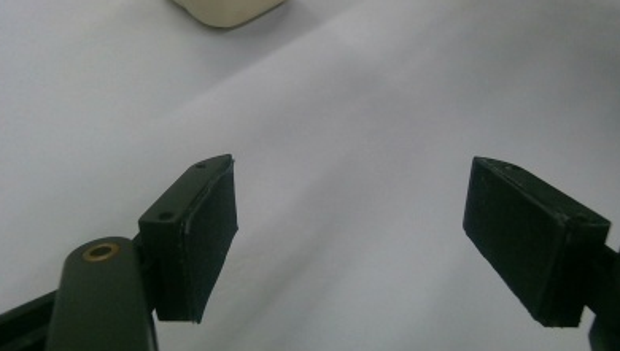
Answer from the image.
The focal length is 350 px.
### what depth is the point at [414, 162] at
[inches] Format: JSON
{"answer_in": 7.7}

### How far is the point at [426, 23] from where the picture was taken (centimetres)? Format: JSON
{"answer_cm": 26.1}

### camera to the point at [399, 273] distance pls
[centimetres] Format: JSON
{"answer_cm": 16.4}

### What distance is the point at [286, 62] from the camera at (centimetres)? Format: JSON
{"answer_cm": 22.3}

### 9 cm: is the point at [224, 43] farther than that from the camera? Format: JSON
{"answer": true}

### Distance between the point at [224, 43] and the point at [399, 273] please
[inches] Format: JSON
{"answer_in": 6.9}

